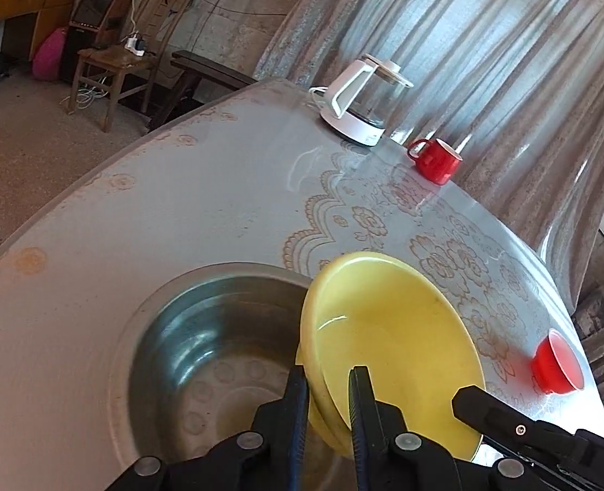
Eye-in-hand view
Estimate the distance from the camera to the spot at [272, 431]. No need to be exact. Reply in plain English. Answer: The z-distance from the camera to the spot at [272, 431] is 8 cm.
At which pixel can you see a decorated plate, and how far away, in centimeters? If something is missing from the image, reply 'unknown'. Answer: unknown
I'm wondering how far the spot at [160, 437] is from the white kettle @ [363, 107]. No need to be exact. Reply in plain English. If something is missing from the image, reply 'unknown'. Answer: As the crow flies, the white kettle @ [363, 107] to the spot at [160, 437] is 62 cm.
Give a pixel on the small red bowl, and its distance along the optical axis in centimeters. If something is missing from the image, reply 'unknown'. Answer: [557, 362], 34 cm
